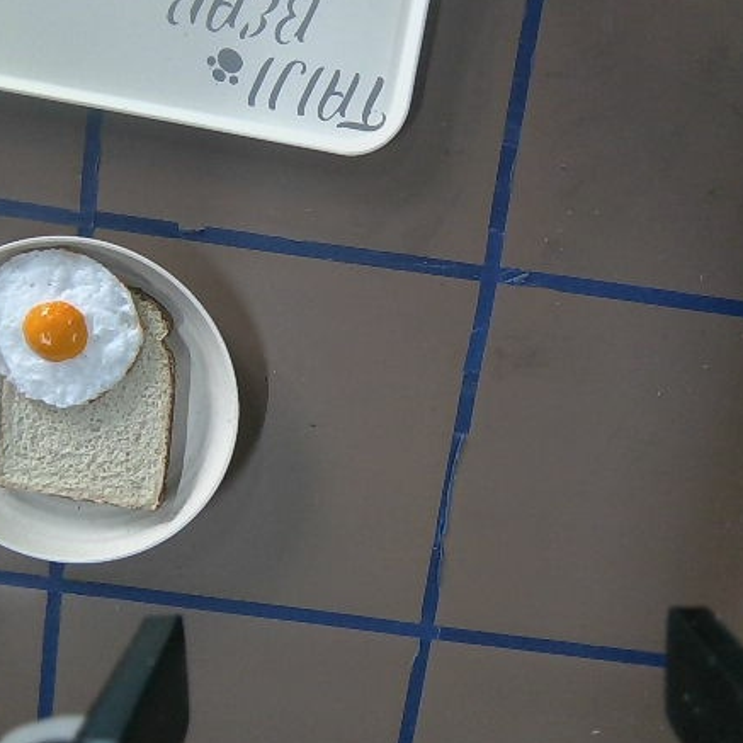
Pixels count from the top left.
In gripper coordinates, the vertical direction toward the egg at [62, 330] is up.
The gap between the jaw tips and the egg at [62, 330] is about 0.349 m.
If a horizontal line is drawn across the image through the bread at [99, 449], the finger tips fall below it.
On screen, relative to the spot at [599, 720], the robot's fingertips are higher.
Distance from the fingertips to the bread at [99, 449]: 0.362 m.
